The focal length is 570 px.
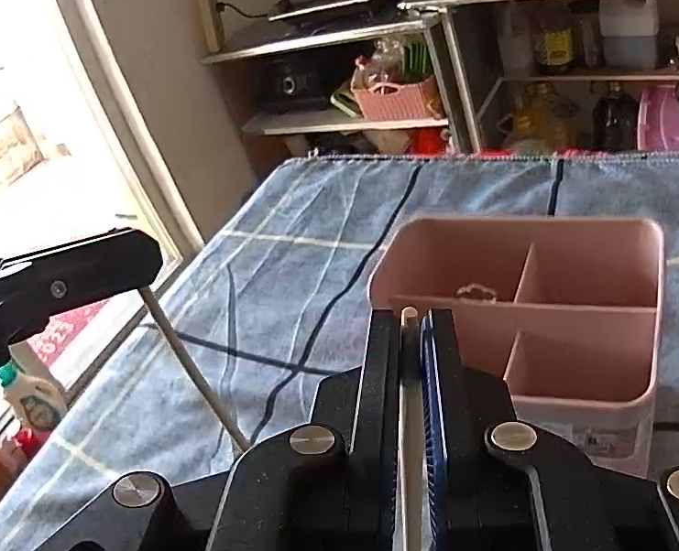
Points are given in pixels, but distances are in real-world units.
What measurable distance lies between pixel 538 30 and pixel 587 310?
4.476 feet

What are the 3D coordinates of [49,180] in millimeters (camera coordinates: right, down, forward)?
(-1940, -554, 3370)

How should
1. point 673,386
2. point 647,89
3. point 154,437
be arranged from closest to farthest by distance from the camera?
point 673,386
point 154,437
point 647,89

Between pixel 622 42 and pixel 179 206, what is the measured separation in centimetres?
133.7

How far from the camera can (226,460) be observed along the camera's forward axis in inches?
16.06

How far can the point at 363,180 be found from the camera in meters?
0.644

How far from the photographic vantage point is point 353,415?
93 millimetres

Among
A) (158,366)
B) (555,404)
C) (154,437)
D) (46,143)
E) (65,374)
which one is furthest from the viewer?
(46,143)

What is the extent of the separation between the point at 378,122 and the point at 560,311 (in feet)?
4.091

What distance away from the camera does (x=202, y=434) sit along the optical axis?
0.434 meters

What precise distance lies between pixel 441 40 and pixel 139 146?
0.889 metres

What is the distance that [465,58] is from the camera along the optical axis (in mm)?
1254

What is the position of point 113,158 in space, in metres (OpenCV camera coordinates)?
(-0.676, -0.322, 1.553)

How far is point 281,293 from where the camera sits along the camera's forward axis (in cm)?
54.2

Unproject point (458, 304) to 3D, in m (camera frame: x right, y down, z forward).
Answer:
(0.061, 0.016, 0.289)

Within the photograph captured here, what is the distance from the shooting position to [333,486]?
3.13 inches

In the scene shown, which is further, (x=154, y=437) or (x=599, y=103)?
(x=599, y=103)

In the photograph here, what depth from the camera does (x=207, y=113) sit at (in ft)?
5.230

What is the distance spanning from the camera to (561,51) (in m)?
1.368

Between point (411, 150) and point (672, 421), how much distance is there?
1.517 m

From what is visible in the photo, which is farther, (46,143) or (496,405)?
(46,143)

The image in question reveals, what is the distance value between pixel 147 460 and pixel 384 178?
394mm

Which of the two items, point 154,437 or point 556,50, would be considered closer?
point 154,437
